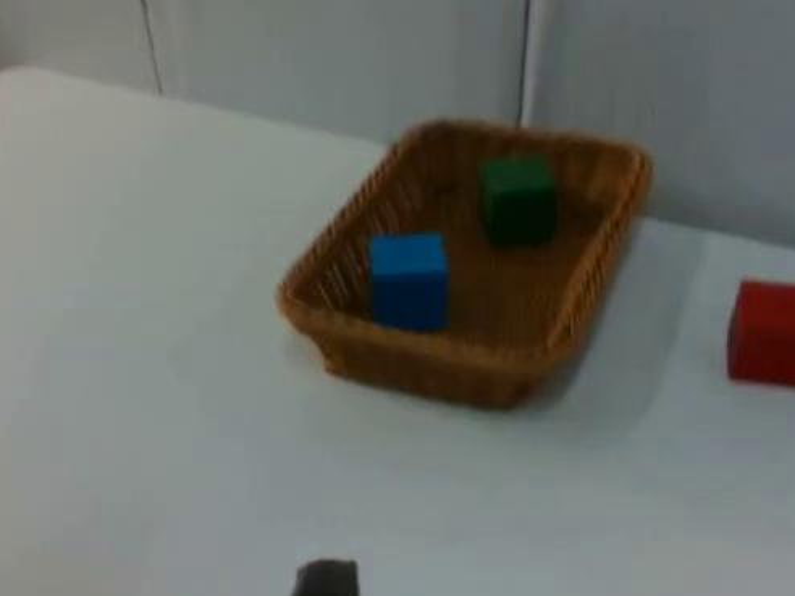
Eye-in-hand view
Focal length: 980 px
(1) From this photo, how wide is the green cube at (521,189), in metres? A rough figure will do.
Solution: 0.05 metres.
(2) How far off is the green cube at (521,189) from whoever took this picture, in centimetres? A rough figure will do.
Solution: 73 centimetres.
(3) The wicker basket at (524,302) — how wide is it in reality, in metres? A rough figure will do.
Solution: 0.20 metres.
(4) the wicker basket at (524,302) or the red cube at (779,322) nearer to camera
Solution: The red cube.
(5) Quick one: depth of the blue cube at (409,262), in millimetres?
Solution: 663 millimetres.
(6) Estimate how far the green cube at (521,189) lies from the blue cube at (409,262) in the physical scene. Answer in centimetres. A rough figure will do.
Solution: 13 centimetres.
